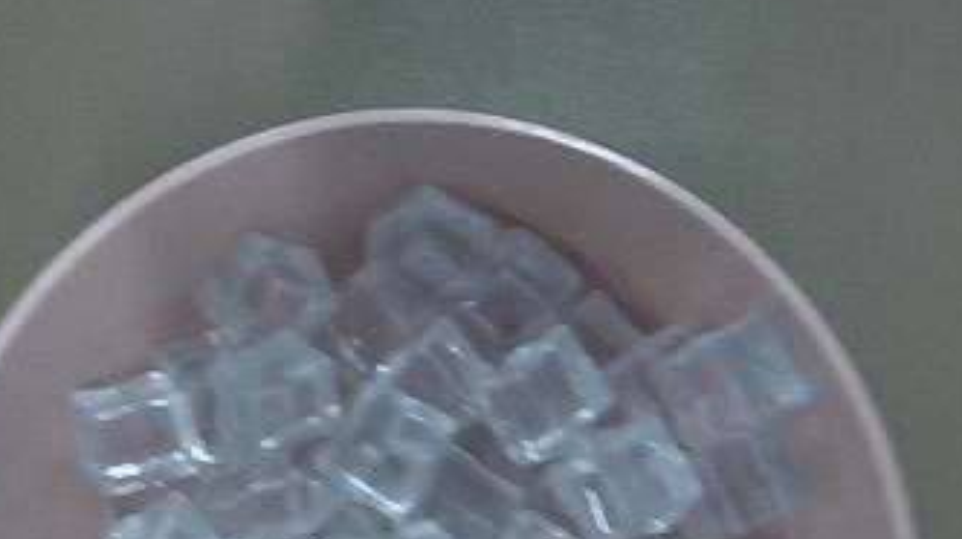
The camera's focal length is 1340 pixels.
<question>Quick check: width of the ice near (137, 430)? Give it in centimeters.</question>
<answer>~2.7 cm</answer>
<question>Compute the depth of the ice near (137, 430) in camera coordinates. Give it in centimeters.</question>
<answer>~31.0 cm</answer>
